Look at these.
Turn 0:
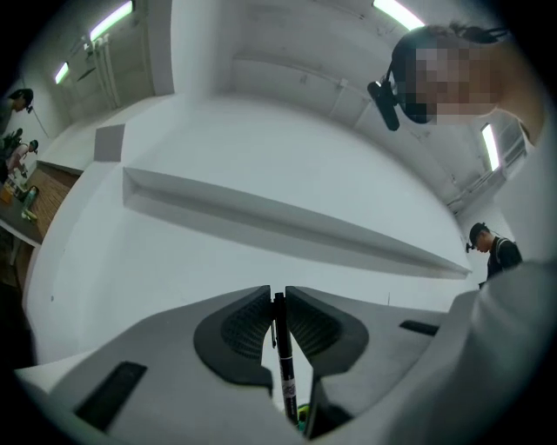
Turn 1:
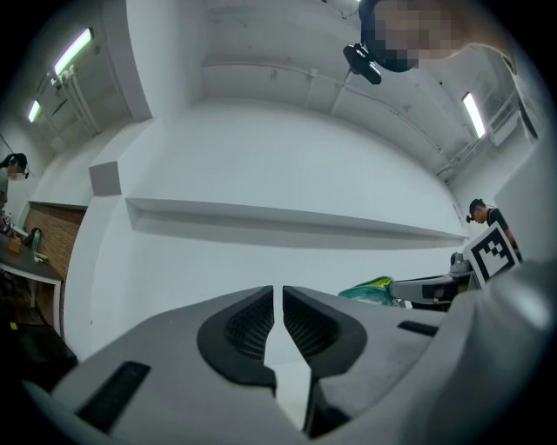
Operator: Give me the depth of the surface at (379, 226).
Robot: approx. 84 cm
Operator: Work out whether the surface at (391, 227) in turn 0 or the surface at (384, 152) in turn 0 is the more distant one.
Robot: the surface at (384, 152) in turn 0
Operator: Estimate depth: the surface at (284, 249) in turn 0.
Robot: approx. 60 cm
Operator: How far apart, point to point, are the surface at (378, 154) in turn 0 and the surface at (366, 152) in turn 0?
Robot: approx. 31 cm
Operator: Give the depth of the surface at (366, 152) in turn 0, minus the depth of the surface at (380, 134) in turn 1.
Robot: -46 cm
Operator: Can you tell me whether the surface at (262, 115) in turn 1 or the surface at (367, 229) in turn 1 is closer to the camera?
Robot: the surface at (367, 229) in turn 1
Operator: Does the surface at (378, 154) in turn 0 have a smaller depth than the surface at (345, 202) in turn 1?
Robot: no
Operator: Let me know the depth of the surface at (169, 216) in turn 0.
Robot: approx. 54 cm
